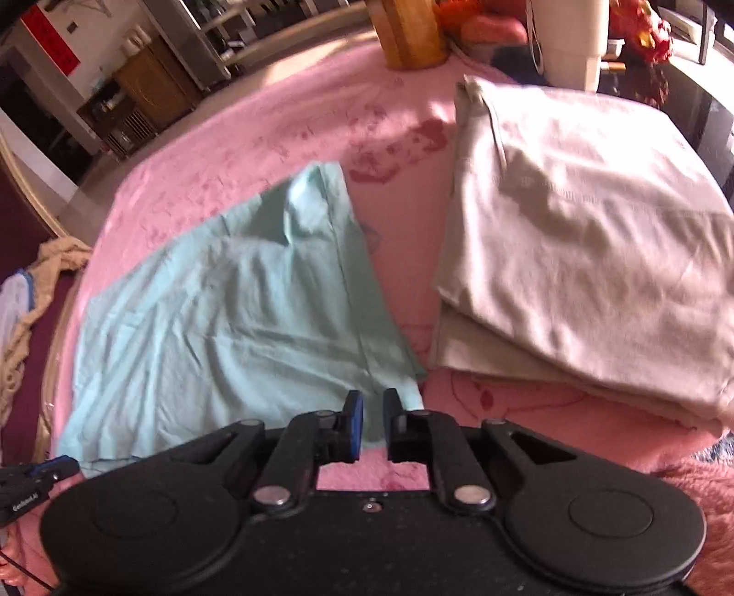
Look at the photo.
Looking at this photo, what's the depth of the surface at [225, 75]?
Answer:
About 1751 millimetres
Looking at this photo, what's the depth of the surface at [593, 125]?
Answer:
About 192 millimetres
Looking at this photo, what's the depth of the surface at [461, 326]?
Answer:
About 174 millimetres
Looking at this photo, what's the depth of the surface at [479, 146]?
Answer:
About 193 millimetres
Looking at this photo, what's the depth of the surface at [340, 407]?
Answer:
About 196 millimetres
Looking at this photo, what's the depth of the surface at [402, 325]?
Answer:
About 218 millimetres
